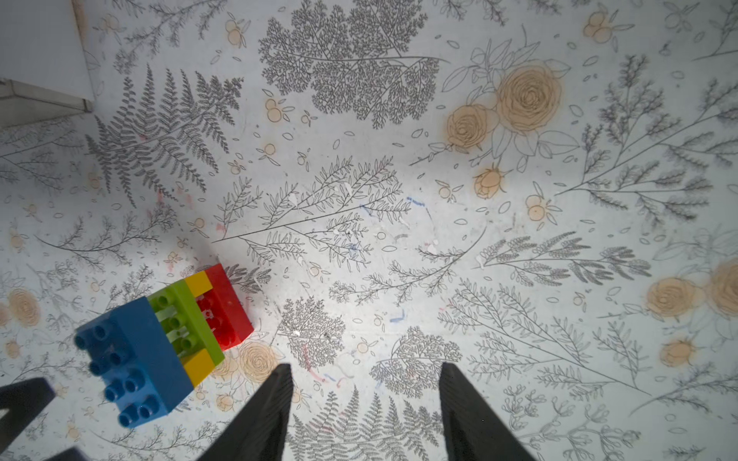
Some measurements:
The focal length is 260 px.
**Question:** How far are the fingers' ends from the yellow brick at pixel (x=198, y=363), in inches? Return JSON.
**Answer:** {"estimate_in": 5}

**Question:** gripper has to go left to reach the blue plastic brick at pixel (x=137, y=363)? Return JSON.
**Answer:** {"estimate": true}

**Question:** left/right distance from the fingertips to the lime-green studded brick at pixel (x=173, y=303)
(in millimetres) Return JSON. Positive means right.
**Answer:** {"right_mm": -130}

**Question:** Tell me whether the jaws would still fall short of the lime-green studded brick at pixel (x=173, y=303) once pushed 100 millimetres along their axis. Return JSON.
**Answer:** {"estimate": false}

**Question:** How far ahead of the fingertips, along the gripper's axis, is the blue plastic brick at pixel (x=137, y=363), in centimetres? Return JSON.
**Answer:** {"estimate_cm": 3}

